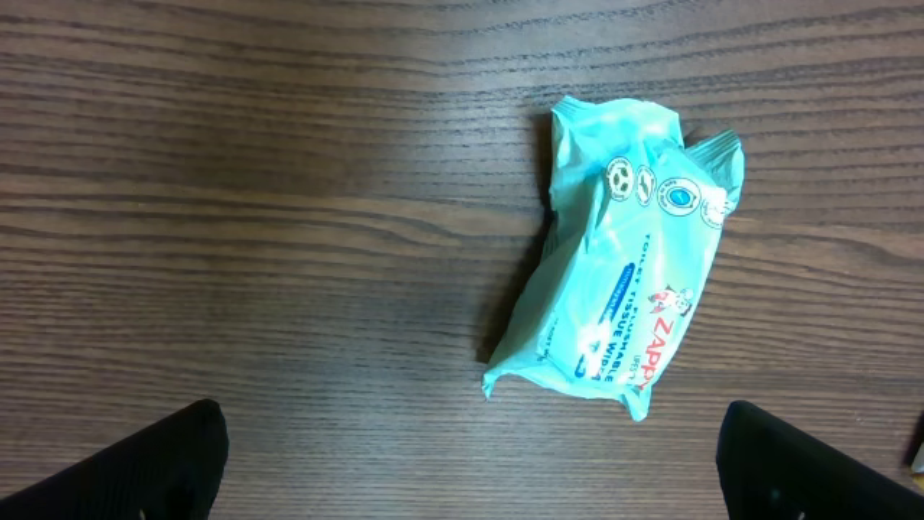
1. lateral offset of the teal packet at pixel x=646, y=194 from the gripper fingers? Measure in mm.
Right 62 millimetres
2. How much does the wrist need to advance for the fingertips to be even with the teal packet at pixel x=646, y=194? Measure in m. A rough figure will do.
0.08 metres
